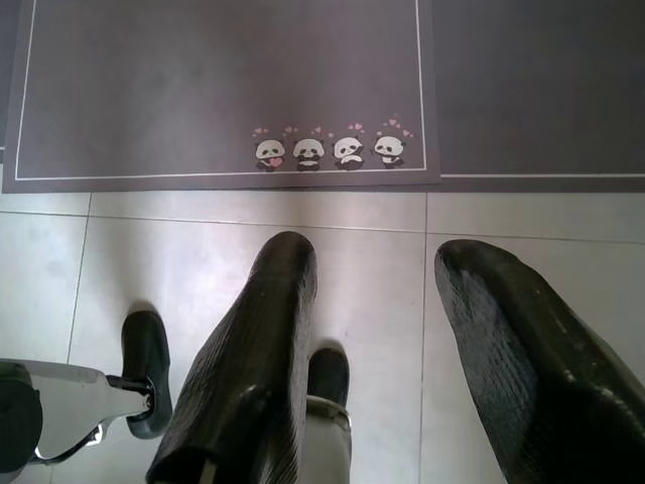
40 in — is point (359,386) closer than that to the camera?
yes
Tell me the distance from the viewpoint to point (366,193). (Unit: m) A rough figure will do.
0.64
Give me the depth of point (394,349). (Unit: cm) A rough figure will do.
61
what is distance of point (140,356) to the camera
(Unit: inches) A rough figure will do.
24
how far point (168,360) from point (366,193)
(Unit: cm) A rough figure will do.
41
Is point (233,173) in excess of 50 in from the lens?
no
